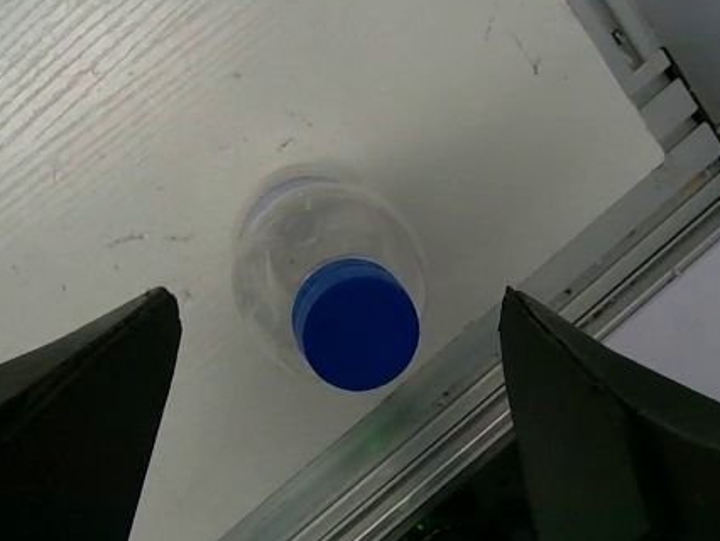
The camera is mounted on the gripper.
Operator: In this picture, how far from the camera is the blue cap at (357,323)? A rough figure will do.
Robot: Approximately 17cm.
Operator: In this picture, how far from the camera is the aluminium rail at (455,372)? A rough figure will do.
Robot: Approximately 35cm.
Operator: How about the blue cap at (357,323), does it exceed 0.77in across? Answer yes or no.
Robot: yes
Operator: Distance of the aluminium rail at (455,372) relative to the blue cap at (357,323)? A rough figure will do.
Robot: approx 20cm
